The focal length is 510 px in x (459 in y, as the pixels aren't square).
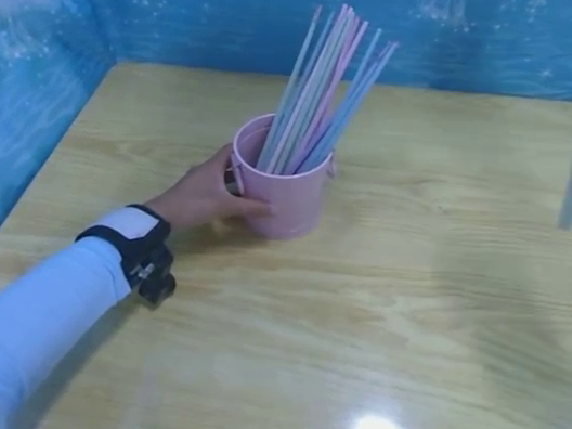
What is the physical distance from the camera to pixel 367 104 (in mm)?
679

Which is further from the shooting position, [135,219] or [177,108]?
[177,108]

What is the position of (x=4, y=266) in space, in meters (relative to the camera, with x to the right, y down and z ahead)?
(-0.282, 0.058, 0.504)

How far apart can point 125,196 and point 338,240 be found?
246mm

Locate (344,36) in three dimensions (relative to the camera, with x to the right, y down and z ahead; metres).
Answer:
(0.052, -0.175, 0.446)

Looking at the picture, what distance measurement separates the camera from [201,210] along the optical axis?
472 mm

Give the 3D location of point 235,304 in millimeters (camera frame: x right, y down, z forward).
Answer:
(-49, 93, 497)

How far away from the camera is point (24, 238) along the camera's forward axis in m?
0.529

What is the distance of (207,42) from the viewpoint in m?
0.683

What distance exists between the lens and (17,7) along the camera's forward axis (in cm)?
50.8

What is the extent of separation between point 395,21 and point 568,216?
1.045 ft

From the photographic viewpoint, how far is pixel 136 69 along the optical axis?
730mm

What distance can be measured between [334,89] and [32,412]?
1.293 feet

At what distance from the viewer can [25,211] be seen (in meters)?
0.556

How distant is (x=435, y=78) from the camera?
0.679 m

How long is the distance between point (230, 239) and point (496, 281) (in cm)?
26.2

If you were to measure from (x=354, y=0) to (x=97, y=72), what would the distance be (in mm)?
371

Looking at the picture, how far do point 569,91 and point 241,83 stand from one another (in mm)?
450

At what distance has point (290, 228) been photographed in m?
0.533
